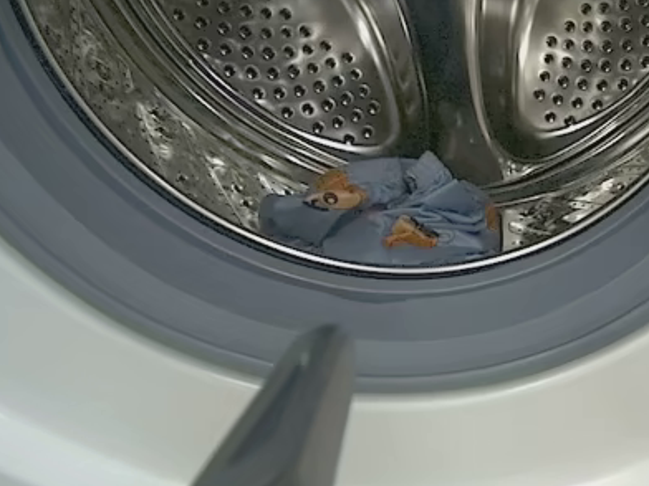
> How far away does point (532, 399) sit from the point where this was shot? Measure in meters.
around 0.341 meters
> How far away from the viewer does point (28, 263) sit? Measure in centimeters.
around 33.6 centimeters
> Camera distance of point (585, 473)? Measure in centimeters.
around 35.4 centimeters
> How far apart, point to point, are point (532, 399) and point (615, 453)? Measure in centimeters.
around 4.8 centimeters
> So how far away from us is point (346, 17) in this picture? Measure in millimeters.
around 612 millimeters
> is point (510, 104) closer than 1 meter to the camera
yes
